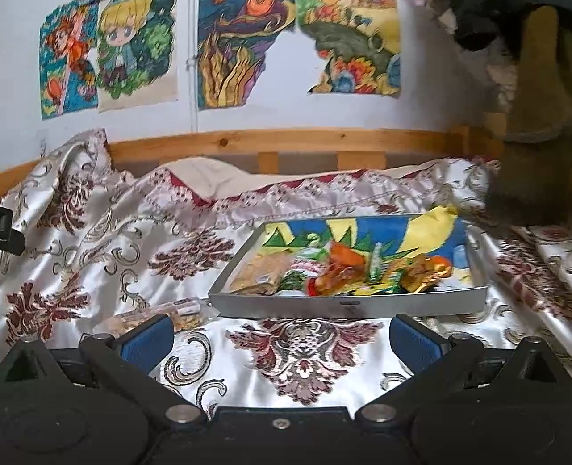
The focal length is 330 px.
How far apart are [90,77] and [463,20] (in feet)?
3.135

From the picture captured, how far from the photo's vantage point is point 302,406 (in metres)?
0.287

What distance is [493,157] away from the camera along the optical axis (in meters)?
0.606

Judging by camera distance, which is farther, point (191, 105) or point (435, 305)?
point (191, 105)

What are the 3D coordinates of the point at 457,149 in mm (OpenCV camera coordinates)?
(439, -212, 757)

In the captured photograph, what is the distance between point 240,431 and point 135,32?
1006 mm

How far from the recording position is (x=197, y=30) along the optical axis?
2.455 feet

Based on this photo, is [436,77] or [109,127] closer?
[436,77]

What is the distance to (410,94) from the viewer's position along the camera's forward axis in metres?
0.778

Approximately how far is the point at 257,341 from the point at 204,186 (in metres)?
0.475

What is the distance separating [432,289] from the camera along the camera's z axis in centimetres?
38.6

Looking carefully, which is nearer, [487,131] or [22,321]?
[22,321]

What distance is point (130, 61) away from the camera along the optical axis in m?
0.778

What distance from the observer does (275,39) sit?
2.471 ft

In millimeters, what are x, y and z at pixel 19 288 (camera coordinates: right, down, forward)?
(-390, 81, 370)

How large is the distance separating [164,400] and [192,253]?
569 millimetres

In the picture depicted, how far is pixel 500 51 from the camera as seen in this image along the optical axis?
455 mm

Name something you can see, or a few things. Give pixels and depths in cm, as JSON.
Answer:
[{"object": "wooden bed rail", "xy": [300, 139], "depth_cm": 77.9}, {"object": "floral satin bedspread", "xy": [68, 259], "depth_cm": 52.3}]
